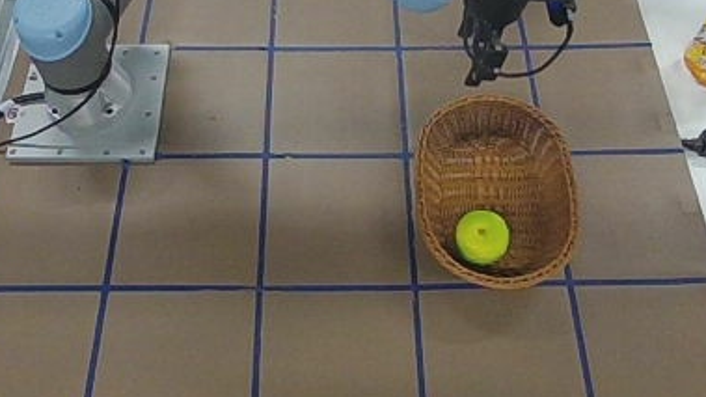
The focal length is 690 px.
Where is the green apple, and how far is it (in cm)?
(483, 237), 101.0 cm
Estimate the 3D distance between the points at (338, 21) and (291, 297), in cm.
57.0
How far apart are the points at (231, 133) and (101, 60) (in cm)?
24.6
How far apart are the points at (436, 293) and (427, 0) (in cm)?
49.8
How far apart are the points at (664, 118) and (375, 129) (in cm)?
51.0
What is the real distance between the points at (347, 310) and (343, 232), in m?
0.133
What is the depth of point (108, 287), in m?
1.067
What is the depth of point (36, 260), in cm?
108.8
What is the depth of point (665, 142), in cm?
118.5
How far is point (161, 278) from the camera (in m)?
1.072
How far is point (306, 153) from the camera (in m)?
1.183
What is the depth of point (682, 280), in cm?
106.1
